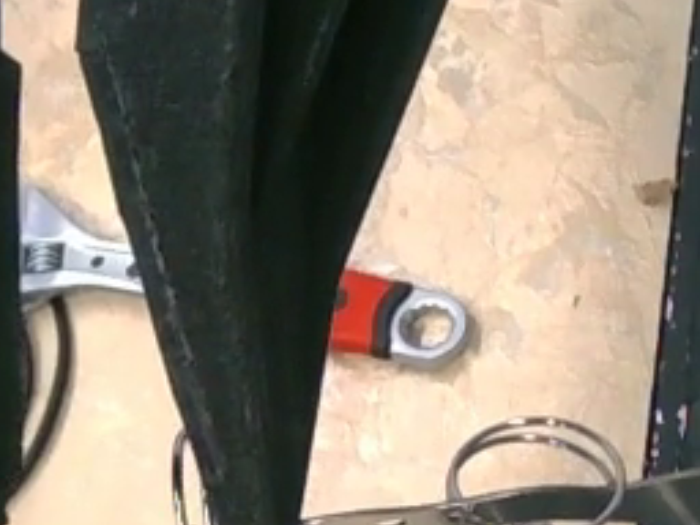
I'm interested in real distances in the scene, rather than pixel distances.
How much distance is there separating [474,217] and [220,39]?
0.410 m

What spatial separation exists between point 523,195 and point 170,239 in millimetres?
404

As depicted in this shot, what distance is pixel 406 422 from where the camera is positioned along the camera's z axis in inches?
18.11

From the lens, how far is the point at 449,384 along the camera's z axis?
46.2 cm

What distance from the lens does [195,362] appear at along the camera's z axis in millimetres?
104

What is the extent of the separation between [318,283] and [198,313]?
2.1cm

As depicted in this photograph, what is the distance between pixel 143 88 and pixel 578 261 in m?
0.393

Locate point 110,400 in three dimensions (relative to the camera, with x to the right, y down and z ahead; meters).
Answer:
(-0.104, 0.060, 0.506)

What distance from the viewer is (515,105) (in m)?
0.513

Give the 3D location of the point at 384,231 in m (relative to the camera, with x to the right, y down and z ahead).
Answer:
(0.014, -0.012, 0.504)

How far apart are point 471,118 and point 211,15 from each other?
436 millimetres

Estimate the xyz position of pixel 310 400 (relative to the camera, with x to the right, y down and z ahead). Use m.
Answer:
(-0.004, 0.014, 0.118)

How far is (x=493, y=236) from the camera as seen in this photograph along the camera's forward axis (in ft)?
1.597

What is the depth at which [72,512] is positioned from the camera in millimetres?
486

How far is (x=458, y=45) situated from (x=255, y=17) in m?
0.458

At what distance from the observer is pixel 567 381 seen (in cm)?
44.8

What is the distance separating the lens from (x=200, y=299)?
0.101 m

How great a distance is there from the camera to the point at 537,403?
448 mm
